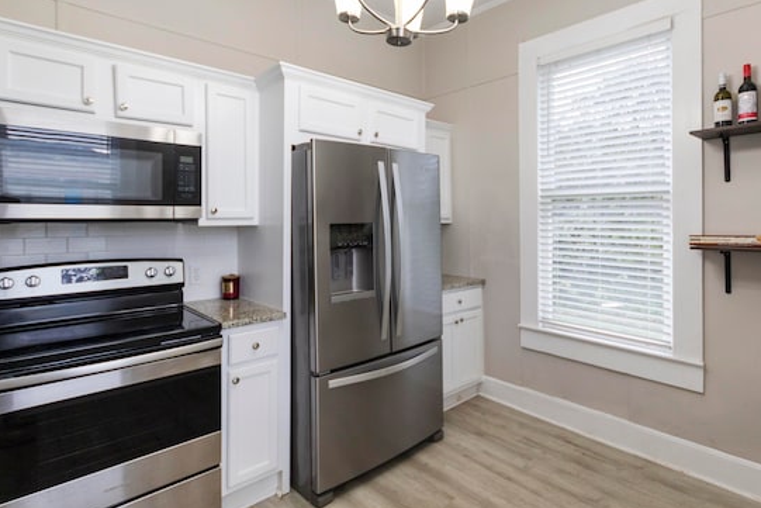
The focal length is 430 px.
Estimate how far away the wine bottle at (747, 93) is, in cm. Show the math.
Endpoints: (747, 63), (747, 122)
True size ≈ 28.8 cm
Size in the image = 122 − 63 = 59 px
Distance from the camera = focal length × true size ÷ size in the image = 430 × 28.8 ÷ 59 = 209.9 cm
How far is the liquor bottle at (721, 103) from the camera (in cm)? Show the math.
Endpoints: (722, 72), (722, 126)
True size ≈ 27.2 cm
Size in the image = 126 − 72 = 54 px
Distance from the camera = focal length × true size ÷ size in the image = 430 × 27.2 ÷ 54 = 216.6 cm
